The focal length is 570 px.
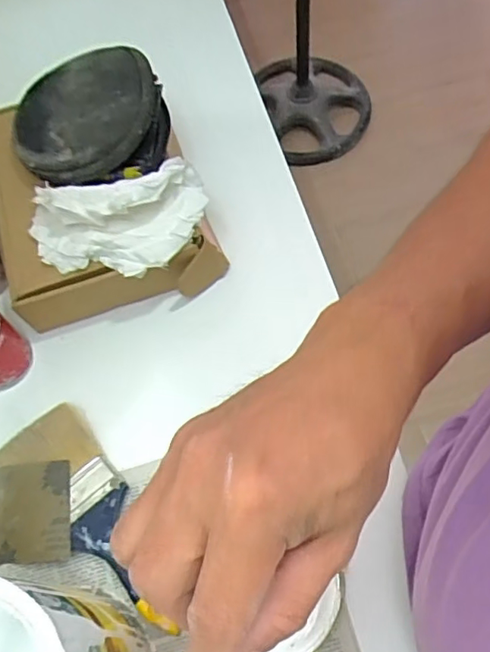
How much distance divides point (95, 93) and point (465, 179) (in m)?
0.429

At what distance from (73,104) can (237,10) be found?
4.215 feet

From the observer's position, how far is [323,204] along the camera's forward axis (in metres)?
1.573

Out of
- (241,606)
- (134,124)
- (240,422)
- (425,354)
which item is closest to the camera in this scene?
(241,606)

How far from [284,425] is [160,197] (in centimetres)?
42.6

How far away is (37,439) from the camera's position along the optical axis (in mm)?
557

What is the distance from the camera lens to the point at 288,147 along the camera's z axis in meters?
1.634

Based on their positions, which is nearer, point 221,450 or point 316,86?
point 221,450

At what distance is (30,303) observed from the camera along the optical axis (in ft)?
1.903

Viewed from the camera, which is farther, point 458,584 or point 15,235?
point 15,235

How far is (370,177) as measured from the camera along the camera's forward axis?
1.660 meters

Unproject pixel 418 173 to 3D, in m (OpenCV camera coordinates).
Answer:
(0.510, -0.440, 1.702)

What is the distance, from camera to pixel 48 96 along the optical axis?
0.637 meters

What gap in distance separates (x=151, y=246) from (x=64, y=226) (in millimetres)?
99

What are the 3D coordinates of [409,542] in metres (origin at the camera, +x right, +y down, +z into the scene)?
(0.149, 0.196, 0.487)

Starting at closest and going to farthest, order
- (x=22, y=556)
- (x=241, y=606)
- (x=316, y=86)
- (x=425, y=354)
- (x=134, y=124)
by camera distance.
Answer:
(x=241, y=606)
(x=425, y=354)
(x=22, y=556)
(x=134, y=124)
(x=316, y=86)

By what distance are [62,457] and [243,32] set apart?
1.571 m

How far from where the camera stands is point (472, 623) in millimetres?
267

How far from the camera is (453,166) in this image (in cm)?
175.1

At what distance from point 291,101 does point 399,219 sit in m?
0.443

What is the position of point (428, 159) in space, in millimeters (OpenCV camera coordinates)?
(550, -490, 1735)

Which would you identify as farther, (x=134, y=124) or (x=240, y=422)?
(x=134, y=124)

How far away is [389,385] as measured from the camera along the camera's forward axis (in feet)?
0.747
